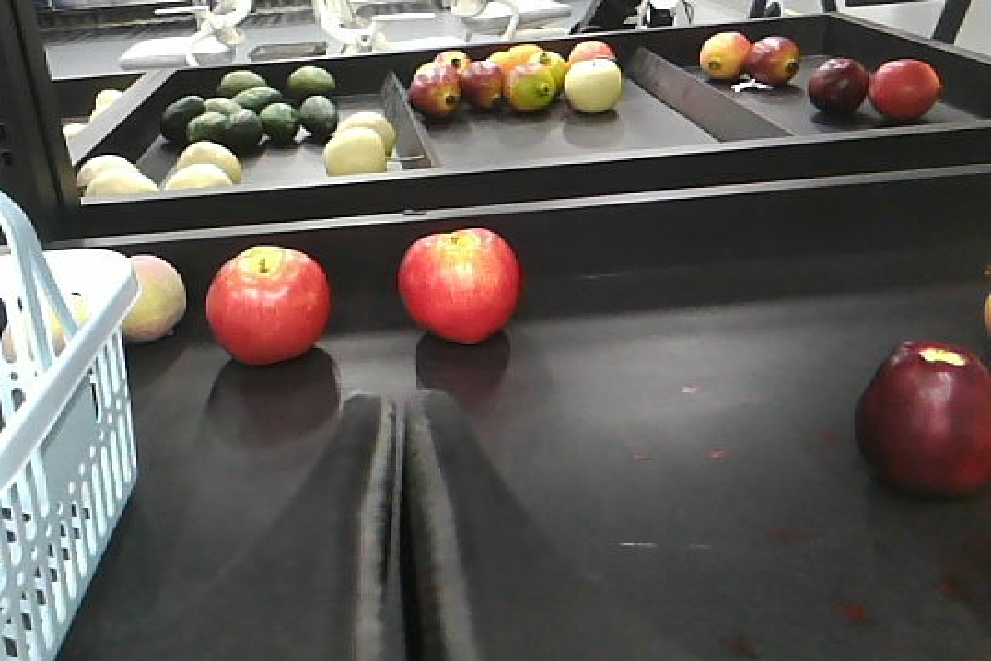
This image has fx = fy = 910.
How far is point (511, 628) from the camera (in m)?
0.067
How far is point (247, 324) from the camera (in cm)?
69.3
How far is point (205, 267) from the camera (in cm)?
82.5
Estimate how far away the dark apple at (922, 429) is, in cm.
50.1
